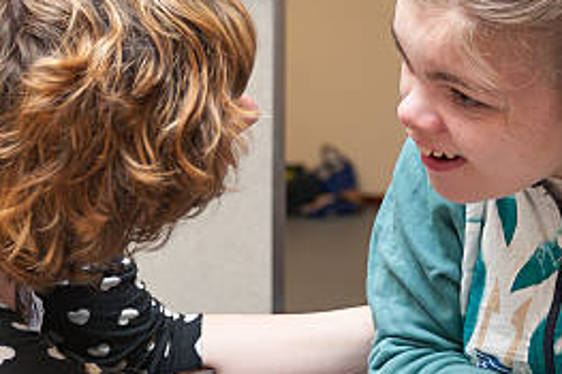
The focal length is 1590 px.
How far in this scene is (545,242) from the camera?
129 cm

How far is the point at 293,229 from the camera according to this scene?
263 inches

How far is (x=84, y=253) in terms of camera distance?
1.09m

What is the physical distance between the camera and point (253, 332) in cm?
150

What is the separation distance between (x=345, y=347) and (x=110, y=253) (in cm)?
44

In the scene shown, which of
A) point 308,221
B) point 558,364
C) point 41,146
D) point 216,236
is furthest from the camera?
point 308,221

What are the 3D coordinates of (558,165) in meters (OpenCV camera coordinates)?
(0.20, -0.02, 1.18)

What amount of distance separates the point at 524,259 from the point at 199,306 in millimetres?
1294

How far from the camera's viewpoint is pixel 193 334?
4.96ft

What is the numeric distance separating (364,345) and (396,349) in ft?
0.49

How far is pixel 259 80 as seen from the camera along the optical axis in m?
2.52

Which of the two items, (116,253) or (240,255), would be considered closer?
(116,253)

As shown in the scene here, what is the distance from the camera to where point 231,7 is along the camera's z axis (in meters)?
1.13

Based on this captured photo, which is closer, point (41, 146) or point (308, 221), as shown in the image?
point (41, 146)

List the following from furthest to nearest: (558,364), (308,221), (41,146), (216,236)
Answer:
(308,221) > (216,236) > (558,364) > (41,146)

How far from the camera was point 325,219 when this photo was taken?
6.91 metres

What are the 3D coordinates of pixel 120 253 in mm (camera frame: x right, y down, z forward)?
(-113, 47, 1119)

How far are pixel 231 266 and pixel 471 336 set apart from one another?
1219mm

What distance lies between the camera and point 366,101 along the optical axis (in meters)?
6.98

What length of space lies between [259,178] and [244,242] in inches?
4.2

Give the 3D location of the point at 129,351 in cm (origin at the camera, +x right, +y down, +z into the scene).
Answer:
(-14, 15, 145)

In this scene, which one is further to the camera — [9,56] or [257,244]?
[257,244]

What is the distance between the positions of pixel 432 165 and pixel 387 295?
0.76 ft
